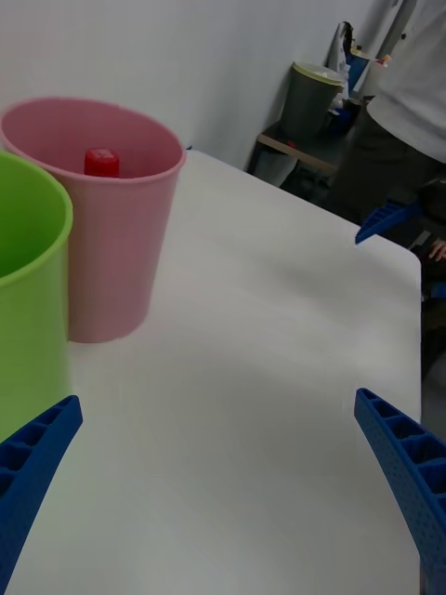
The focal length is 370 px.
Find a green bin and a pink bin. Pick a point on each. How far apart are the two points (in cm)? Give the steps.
Green bin: pixel (310, 94), depth ≈ 136.6 cm
Pink bin: pixel (116, 238), depth ≈ 33.1 cm
Offset across the image ≈ 83.6 cm
Depth offset = 136.6 − 33.1 = 103.5 cm
Distance = √(offset across the image² + depth offset²) = √(83.6² + 103.5²) = 133.0 cm
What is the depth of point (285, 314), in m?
0.562
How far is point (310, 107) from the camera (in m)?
1.401
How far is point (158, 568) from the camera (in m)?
0.305
